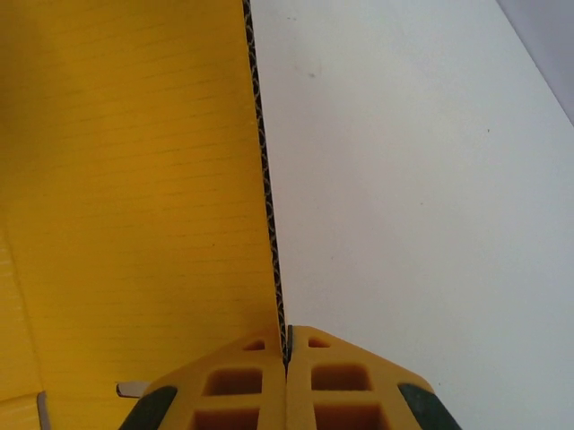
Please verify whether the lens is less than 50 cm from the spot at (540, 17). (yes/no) Yes.
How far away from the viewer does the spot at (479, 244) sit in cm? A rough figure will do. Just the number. 26
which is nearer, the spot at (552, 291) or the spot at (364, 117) spot at (364, 117)
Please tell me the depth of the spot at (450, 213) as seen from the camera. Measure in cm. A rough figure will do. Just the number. 25
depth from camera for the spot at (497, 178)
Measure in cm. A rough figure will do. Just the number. 28
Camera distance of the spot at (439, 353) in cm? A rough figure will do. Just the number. 23
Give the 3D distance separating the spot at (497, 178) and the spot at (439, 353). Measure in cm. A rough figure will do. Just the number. 15
